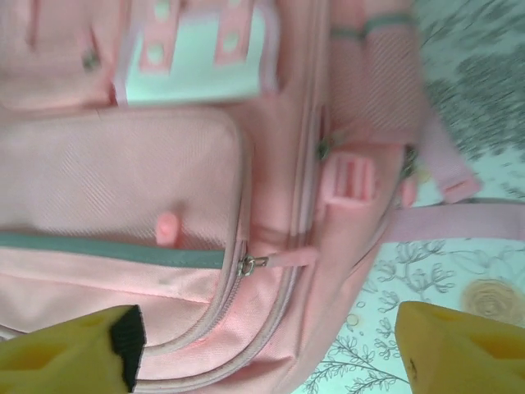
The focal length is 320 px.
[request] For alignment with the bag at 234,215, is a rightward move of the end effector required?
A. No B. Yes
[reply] A. No
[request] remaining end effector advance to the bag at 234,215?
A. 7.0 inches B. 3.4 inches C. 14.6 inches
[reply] B. 3.4 inches
